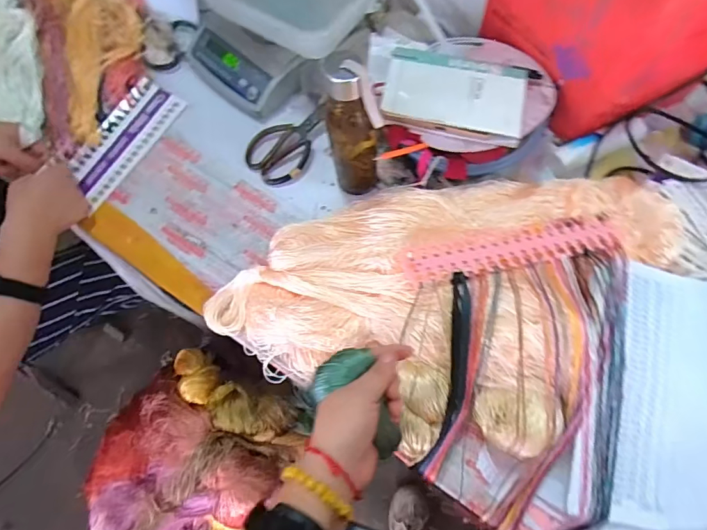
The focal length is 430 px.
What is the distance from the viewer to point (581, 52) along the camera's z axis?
1.900 ft

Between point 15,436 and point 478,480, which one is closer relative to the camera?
point 478,480

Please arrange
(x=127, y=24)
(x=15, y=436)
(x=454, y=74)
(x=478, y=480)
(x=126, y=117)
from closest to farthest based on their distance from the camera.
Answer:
(x=478, y=480) → (x=454, y=74) → (x=126, y=117) → (x=127, y=24) → (x=15, y=436)

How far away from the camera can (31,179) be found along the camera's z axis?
625 millimetres

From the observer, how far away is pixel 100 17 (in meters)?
0.792

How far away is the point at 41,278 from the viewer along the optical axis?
23.40 inches

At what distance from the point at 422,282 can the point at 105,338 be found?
107.6cm

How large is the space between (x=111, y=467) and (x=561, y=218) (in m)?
1.054

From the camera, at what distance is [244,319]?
23.61 inches

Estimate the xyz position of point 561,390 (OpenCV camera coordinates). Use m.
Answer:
(0.239, 0.144, 0.476)

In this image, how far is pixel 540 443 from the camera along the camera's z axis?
0.468 m

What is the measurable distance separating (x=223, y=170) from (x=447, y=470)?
541 mm

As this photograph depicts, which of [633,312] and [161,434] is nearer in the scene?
[633,312]

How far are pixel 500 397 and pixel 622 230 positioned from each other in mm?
284

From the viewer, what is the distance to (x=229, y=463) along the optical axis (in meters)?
0.860

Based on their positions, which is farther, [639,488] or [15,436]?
[15,436]

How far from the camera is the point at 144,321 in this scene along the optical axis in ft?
4.256

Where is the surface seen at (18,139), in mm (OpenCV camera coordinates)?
(-476, -180, 665)

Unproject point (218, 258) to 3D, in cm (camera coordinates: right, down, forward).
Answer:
(-19.2, -0.9, 64.3)

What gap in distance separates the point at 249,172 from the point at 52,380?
0.862 metres

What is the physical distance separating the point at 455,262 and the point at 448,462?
9.81 inches

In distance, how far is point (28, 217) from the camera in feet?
1.951

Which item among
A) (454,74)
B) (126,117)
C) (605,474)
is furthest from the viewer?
(126,117)
